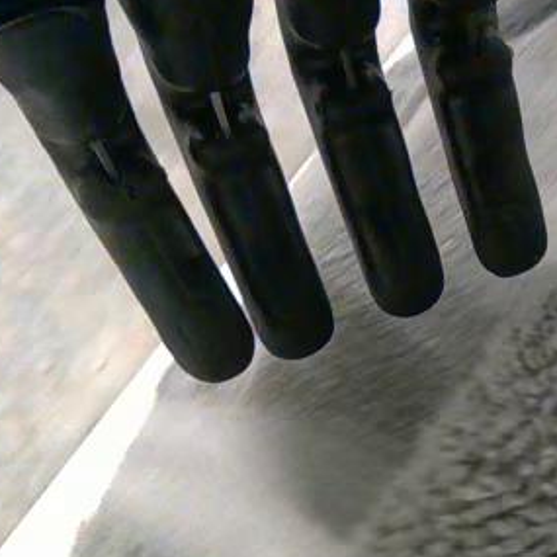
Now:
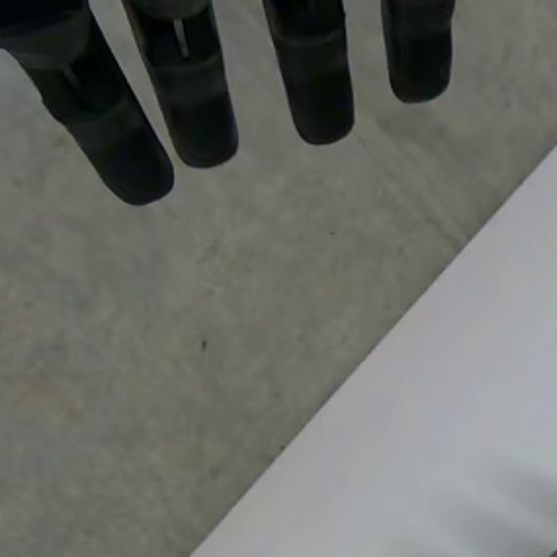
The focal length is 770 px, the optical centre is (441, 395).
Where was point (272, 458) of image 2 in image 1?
[32, 502]
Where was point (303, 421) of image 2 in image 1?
[64, 457]
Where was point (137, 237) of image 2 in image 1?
out of view
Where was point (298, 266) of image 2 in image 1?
[37, 292]
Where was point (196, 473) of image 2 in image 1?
out of view
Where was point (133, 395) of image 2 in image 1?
out of view
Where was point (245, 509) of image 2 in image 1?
out of view
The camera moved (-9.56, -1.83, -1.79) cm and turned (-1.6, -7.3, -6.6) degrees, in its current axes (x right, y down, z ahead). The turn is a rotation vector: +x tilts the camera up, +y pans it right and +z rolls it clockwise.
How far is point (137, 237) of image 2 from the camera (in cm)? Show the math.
Same point in image 1: out of view, so can't triangulate
Depth by eye ≈ 53.7 cm
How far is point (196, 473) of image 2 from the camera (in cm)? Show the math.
Same point in image 1: out of view, so can't triangulate
Depth by eye ≈ 57.5 cm
